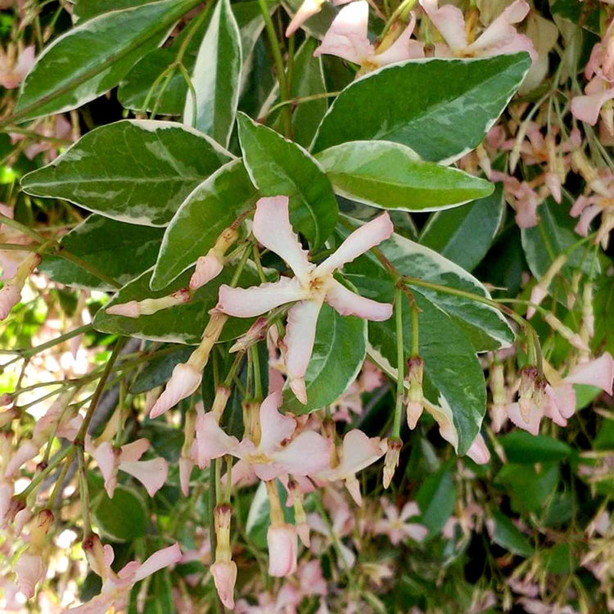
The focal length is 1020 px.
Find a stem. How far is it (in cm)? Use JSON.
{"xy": [399, 363], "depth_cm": 15.5}
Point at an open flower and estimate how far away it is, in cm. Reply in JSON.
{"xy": [304, 285], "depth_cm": 14.8}
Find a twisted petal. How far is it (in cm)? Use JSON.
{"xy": [300, 344], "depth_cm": 14.6}
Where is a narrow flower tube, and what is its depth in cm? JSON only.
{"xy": [150, 304], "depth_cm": 14.5}
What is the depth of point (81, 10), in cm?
19.6
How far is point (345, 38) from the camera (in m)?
0.156
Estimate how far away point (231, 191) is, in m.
0.157
